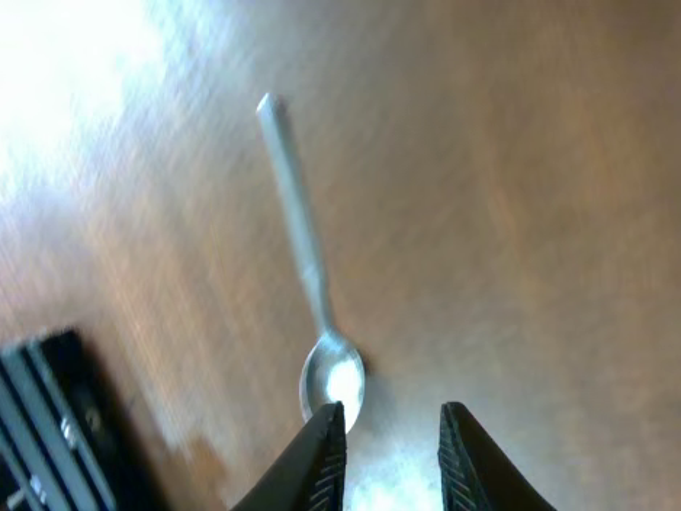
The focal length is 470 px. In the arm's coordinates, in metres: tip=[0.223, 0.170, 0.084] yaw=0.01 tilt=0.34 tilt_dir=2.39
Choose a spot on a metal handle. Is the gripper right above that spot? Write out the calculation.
Metal handle: at (270, 111)
Going straight down, the gripper lands at: (454, 297)
Offset right in the picture ~ -0.075 m
Offset up in the picture ~ 0.070 m
Picture right, in the arm's axes = (cos(yaw), sin(yaw)) = (cos(0.01), sin(0.01)) = (1.000, 0.010)
Picture up, in the arm's axes = (-sin(yaw), cos(yaw)) = (-0.010, 1.000)
Move = offset right * picture right + offset up * picture up = -0.075 * (1.000, 0.010) + 0.070 * (-0.010, 1.000) = (-0.076, 0.069) m
New position = tip + move = (0.223, 0.170) + (-0.076, 0.069) = (0.147, 0.239) m
Length of the move = sqrt((-0.076)**2 + 0.069**2) = 0.103 m
Lined up (within 0.02 m)? 0.103 >= 0.02, so no
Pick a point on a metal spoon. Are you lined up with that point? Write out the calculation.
Metal spoon: at (331, 382)
Going straight down, the gripper lands at: (454, 297)
Offset right in the picture ~ -0.052 m
Offset up in the picture ~ -0.044 m
Picture right, in the arm's axes = (cos(yaw), sin(yaw)) = (cos(0.01), sin(0.01)) = (1.000, 0.010)
Picture up, in the arm's axes = (-sin(yaw), cos(yaw)) = (-0.010, 1.000)
Move = offset right * picture right + offset up * picture up = -0.052 * (1.000, 0.010) + (-0.044) * (-0.010, 1.000) = (-0.052, -0.045) m
New position = tip + move = (0.223, 0.170) + (-0.052, -0.045) = (0.171, 0.125) m
Length of the move = sqrt((-0.052)**2 + (-0.045)**2) = 0.069 m
Lined up (within 0.02 m)? 0.069 >= 0.02, so no
